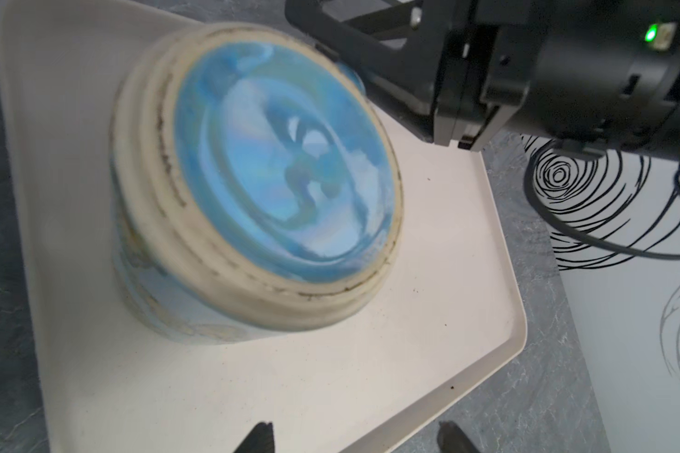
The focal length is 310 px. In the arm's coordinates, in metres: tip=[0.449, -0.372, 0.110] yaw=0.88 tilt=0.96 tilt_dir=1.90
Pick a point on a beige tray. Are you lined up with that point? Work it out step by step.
Beige tray: pixel (253, 408)
Where the gripper would land if it went straight down: (245, 405)
Offset right in the image: about 0.004 m
Offset up in the image: about -0.002 m
Image right, in the arm's axes = (cos(yaw), sin(yaw)) = (cos(0.88), sin(0.88)) = (0.637, 0.771)
Image up, in the arm's axes = (-sin(yaw), cos(yaw)) = (-0.771, 0.637)
Move = offset right * image right + offset up * image up = 0.004 * (0.637, 0.771) + (-0.002) * (-0.771, 0.637) = (0.004, 0.002) m
Goal = tip + move = (0.449, -0.372) + (0.004, 0.002) = (0.453, -0.370) m
Distance to move = sqrt(0.004^2 + 0.002^2) = 0.004 m
Lined up (within 0.02 m)? 0.004 < 0.02, so yes
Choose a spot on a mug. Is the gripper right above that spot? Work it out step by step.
Mug: pixel (282, 182)
Where the gripper would land if it went straight down: (245, 405)
Offset right in the image: about -0.035 m (as if seen from straight overhead; perspective puts the point's pixel right of the landing spot)
Offset up in the image: about 0.062 m
Image right, in the arm's axes = (cos(yaw), sin(yaw)) = (cos(0.88), sin(0.88)) = (0.637, 0.771)
Image up, in the arm's axes = (-sin(yaw), cos(yaw)) = (-0.771, 0.637)
Move = offset right * image right + offset up * image up = -0.035 * (0.637, 0.771) + 0.062 * (-0.771, 0.637) = (-0.070, 0.013) m
Goal = tip + move = (0.449, -0.372) + (-0.070, 0.013) = (0.379, -0.359) m
Distance to move = sqrt((-0.070)^2 + 0.013^2) = 0.071 m
Lined up (within 0.02 m)? 0.071 >= 0.02, so no
